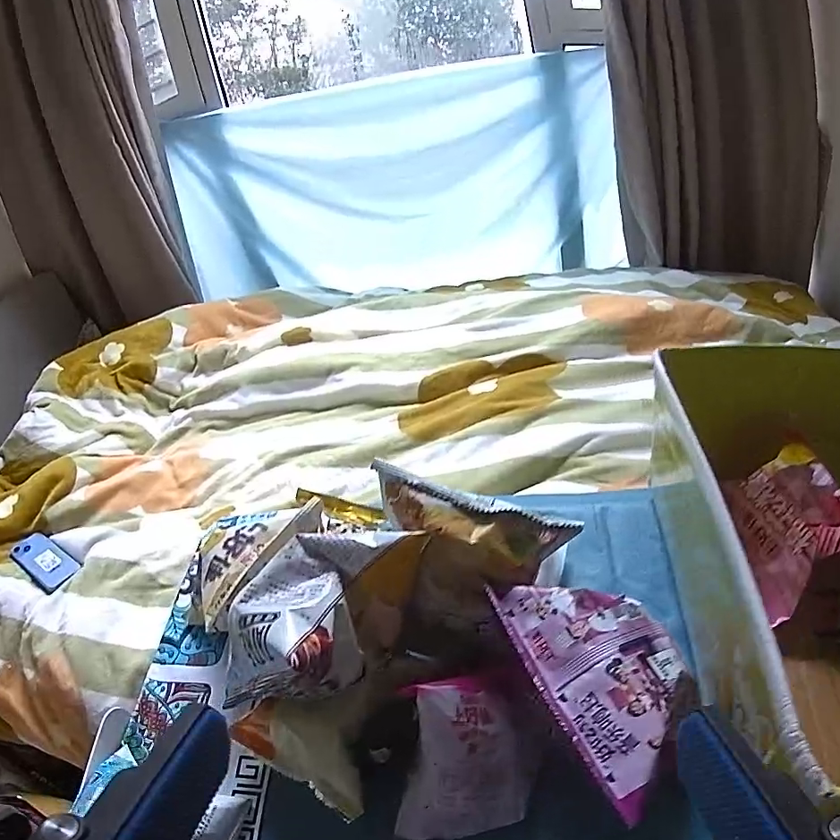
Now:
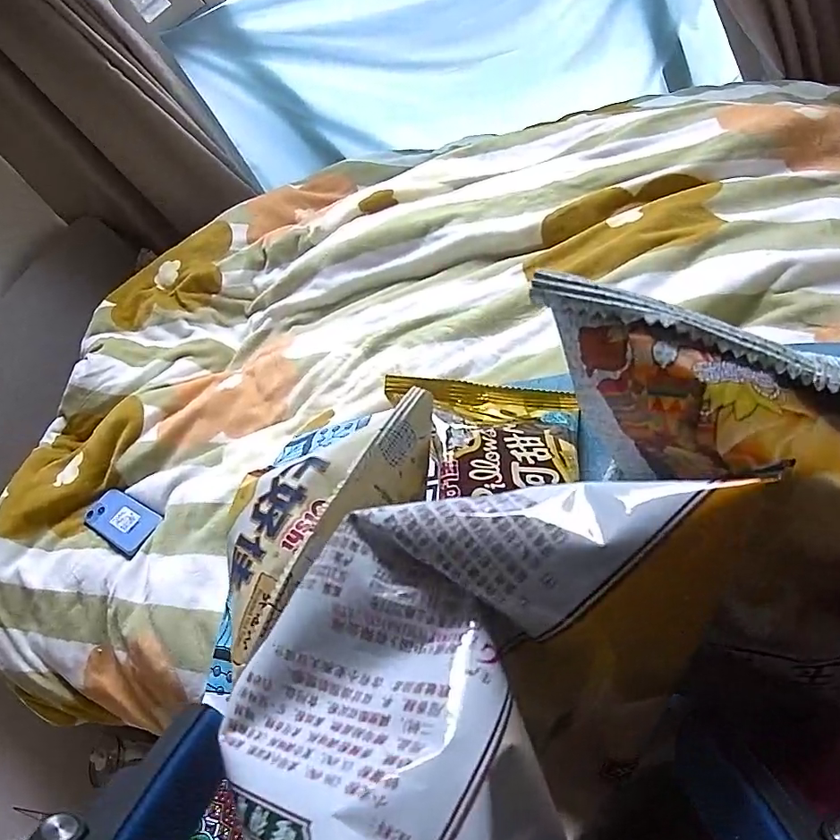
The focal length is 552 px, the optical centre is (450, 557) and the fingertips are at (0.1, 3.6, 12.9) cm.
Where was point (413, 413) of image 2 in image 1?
[312, 511]
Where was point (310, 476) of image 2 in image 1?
[257, 532]
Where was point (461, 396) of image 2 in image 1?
[336, 506]
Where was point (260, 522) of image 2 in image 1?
[228, 550]
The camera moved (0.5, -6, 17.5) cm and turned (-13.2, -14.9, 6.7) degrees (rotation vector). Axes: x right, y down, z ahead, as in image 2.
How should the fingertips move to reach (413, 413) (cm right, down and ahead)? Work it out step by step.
Match in image 1: (312, 511)
Lens distortion: too large to triangulate
Depth ≈ 16.9 cm
Right of the camera = (x − centre x) × depth ÷ focal length = (413 − 450) × 16.9 ÷ 552 = -1.1 cm
Down from the camera = (y − centre y) × depth ÷ focal length = (413 − 557) × 16.9 ÷ 552 = -4.4 cm
From the fingertips = (right, down, depth) − fingertips = (-1.1, -4.4, 16.9) − (0.1, 3.6, 12.9) = (-1.2, -8.0, 4.0) cm
Would the fingertips close on that exact spot? no
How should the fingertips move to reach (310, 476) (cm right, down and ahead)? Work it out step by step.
Match in image 1: (257, 532)
Lens distortion: too large to triangulate
Depth ≈ 17.2 cm
Right of the camera ≈ -4.5 cm
Down from the camera ≈ -2.6 cm
From the fingertips = (right, down, depth) − fingertips = (-4.5, -2.6, 17.2) − (0.1, 3.6, 12.9) = (-4.6, -6.2, 4.3) cm
Would the fingertips close on that exact spot? no
